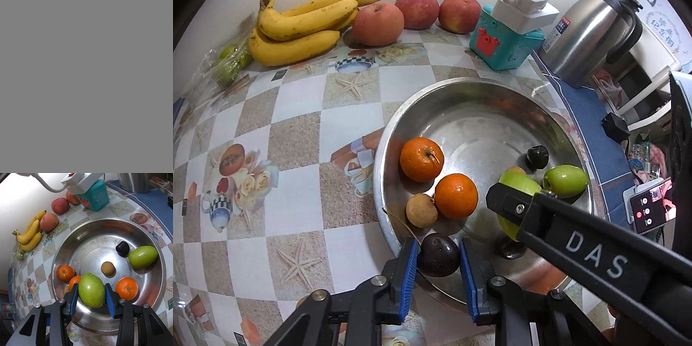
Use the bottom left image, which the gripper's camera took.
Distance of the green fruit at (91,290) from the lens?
0.093 m.

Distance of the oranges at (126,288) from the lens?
0.105 m.

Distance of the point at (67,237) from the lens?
0.183 m.

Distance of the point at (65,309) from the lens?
0.066 m.

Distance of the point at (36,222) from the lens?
0.253 m.

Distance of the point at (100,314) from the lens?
0.135 m.

